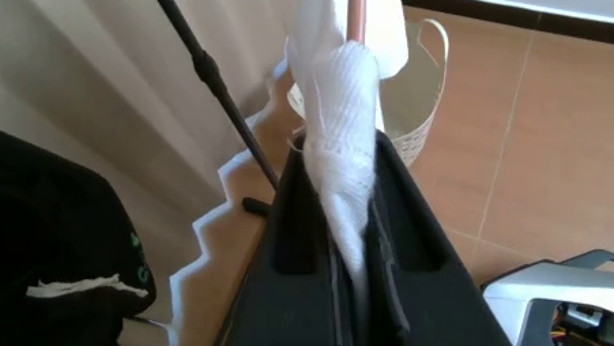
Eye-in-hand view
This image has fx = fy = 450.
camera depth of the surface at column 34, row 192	18.9 in
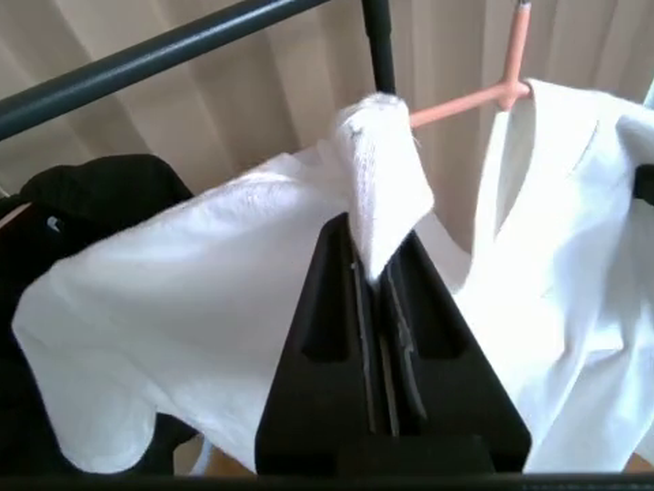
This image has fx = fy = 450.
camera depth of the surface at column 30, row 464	14.1 in
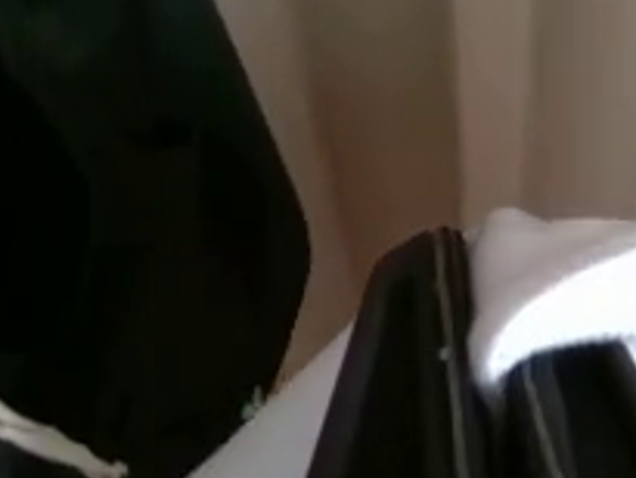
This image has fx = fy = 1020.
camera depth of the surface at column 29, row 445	16.4 in
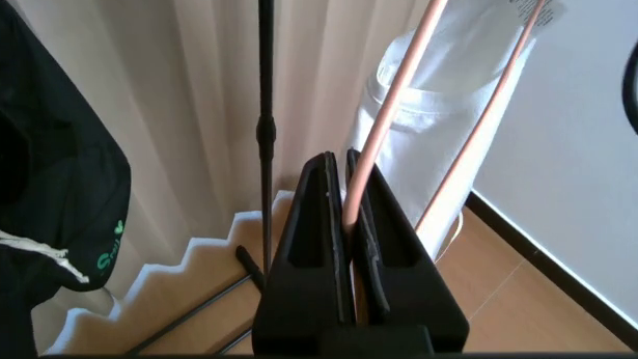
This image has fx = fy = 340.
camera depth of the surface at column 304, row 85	38.2 in
